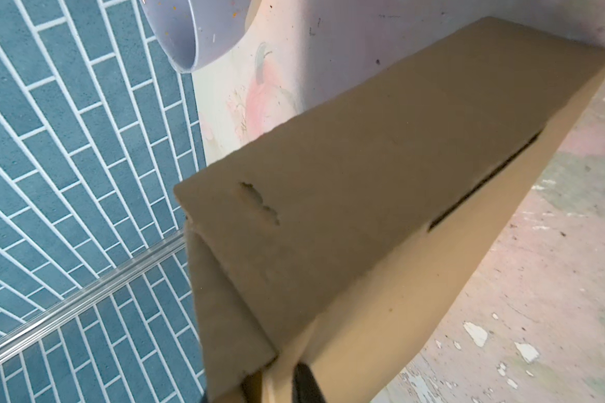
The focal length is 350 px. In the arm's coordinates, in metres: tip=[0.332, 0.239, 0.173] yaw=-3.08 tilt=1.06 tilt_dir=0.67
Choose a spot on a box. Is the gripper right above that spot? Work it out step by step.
Box: at (347, 220)
Spot straight below the gripper: (572, 120)
Offset right in the picture ≈ -0.012 m
Offset up in the picture ≈ 0.027 m (measured in the arm's xy plane; from this camera angle, the point appears below the landing spot)
Picture right, in the arm's axes = (cos(yaw), sin(yaw)) = (cos(-3.08), sin(-3.08)) = (-0.998, -0.062)
Picture up, in the arm's axes = (-sin(yaw), cos(yaw)) = (0.062, -0.998)
Move = offset right * picture right + offset up * picture up = -0.012 * (-0.998, -0.062) + 0.027 * (0.062, -0.998) = (0.014, -0.026) m
Target = tip + move = (0.332, 0.239) + (0.014, -0.026) = (0.346, 0.213) m
Length of the move = sqrt(0.014^2 + (-0.026)^2) = 0.030 m
Lined up (within 0.02 m)? 0.030 >= 0.02, so no
